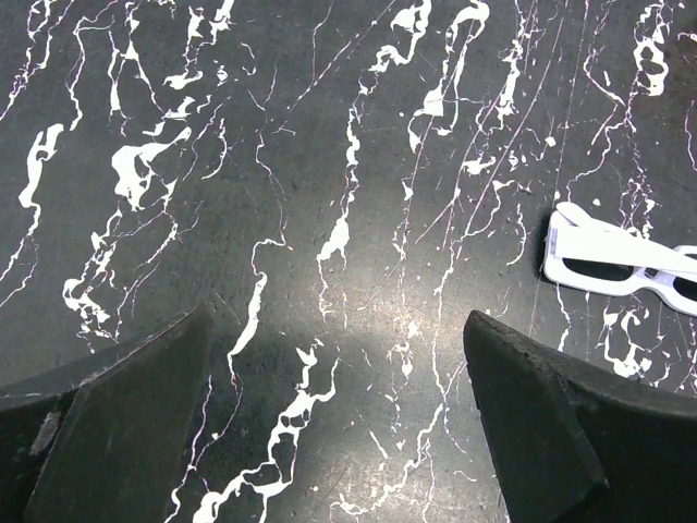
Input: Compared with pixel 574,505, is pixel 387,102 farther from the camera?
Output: Yes
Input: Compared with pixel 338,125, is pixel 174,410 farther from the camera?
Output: No
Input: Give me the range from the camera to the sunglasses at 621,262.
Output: 241 millimeters
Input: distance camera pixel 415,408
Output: 242 millimeters
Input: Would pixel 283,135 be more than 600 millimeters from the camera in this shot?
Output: No
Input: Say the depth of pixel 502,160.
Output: 270 millimeters
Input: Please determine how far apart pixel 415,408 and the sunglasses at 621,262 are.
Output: 143 millimeters
